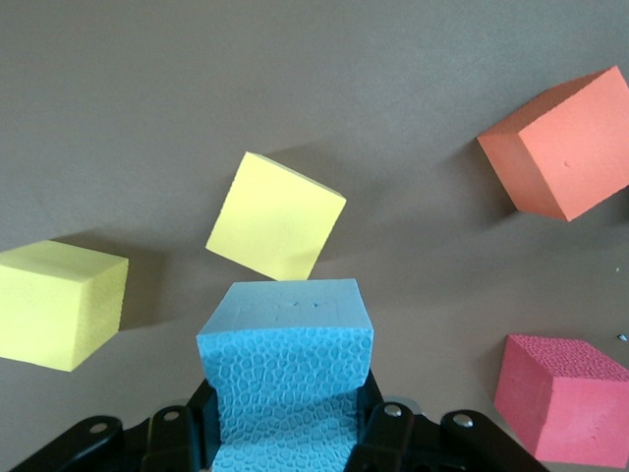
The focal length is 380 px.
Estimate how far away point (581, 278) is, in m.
0.283
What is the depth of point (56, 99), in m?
0.260
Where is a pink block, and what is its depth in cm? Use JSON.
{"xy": [562, 395], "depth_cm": 23.5}
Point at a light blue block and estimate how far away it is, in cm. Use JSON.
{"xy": [285, 346], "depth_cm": 12.6}
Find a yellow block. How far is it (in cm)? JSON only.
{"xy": [278, 216], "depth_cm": 21.4}
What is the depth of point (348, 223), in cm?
27.6
